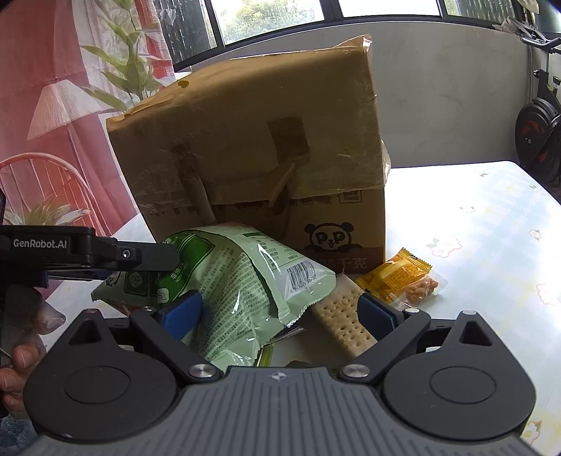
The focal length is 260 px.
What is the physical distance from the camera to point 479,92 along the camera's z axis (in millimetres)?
1069

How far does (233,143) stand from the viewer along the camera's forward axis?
215mm

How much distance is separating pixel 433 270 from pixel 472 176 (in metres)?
0.275

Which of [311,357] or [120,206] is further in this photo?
[120,206]

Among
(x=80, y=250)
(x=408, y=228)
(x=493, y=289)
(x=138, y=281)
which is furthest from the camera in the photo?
(x=408, y=228)

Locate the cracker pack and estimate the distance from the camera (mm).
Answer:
(345, 319), 198 mm

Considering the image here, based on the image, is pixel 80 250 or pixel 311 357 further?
pixel 311 357

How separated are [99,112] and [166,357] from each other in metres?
0.729

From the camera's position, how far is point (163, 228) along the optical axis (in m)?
0.309

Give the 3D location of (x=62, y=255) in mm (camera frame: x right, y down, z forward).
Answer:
(-103, 11, 92)

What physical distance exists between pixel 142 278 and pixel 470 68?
180.7 cm

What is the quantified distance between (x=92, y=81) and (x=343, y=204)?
712 millimetres

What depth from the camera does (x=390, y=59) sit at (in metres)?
1.124

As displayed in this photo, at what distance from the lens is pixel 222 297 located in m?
0.132

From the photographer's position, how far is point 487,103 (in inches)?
42.82

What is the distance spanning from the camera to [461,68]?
103.0cm

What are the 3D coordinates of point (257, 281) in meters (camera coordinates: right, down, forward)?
(-0.012, 0.026, 0.139)

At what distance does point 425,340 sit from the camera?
0.254 ft
